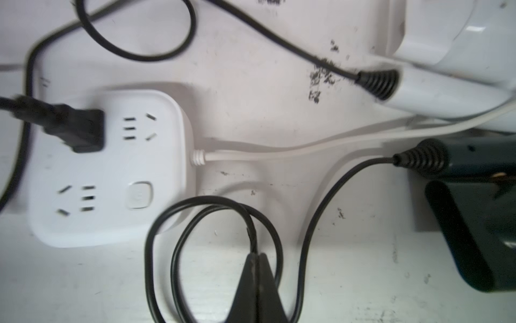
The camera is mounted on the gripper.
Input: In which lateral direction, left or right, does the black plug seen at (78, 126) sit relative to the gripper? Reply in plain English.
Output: From the hand's current position, the black plug seen at (78, 126) is to the left.
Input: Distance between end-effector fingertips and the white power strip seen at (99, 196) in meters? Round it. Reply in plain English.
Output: The gap between the jaw tips and the white power strip is about 0.11 m.
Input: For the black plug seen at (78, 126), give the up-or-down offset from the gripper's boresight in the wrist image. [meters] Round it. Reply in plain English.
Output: In the gripper frame, the vertical correction needed to align with the black plug seen at (78, 126) is 0.06 m up.
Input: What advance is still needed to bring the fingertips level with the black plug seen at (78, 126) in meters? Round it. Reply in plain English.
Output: The black plug seen at (78, 126) lies ahead of the gripper tips, along the gripper axis, by 0.04 m.
